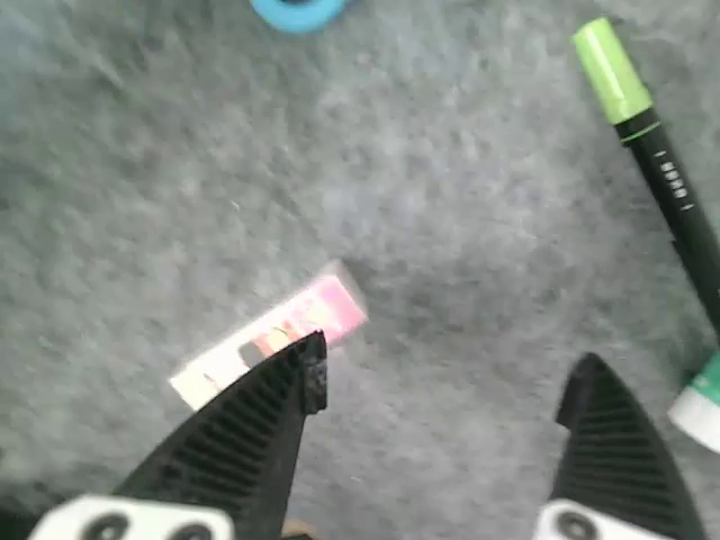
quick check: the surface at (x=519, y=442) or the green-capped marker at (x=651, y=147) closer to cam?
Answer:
the green-capped marker at (x=651, y=147)
